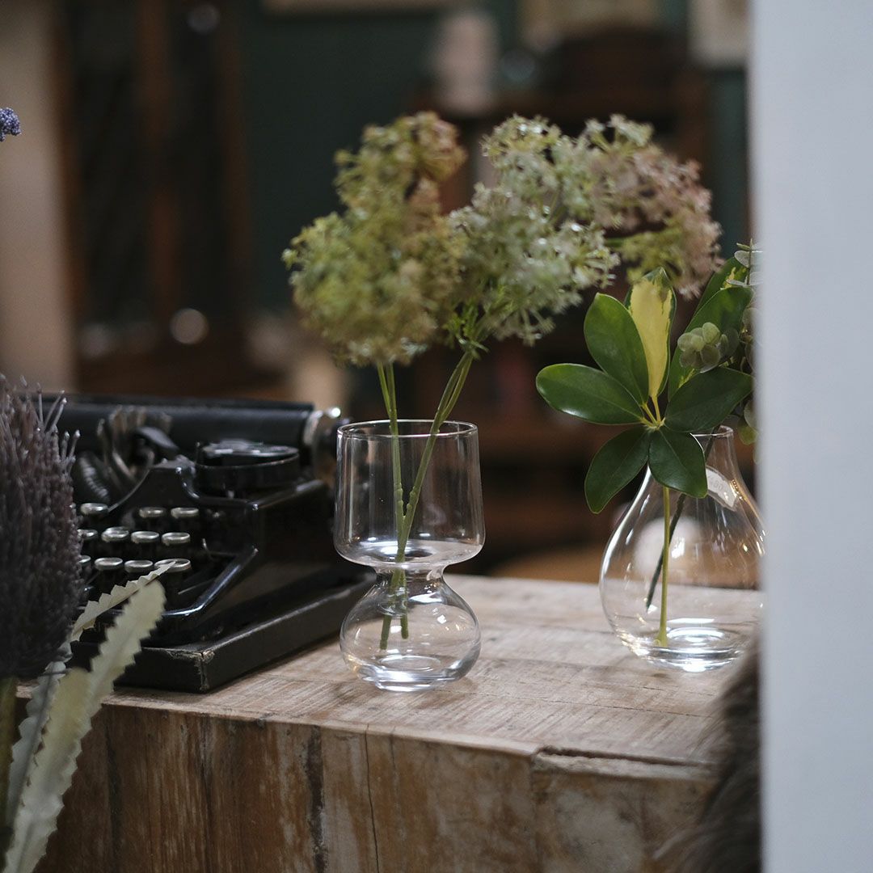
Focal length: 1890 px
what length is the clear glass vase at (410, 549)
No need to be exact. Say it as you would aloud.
Fifteen centimetres.
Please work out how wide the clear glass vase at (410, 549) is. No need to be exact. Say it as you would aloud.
Eight centimetres.
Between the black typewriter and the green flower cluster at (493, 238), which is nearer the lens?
The green flower cluster.
